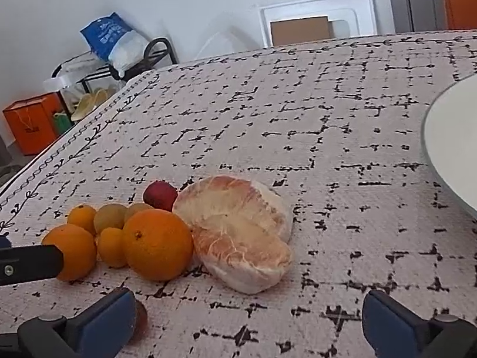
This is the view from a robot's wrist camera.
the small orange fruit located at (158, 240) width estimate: 3.9 cm
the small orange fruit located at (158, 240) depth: 23.5 cm
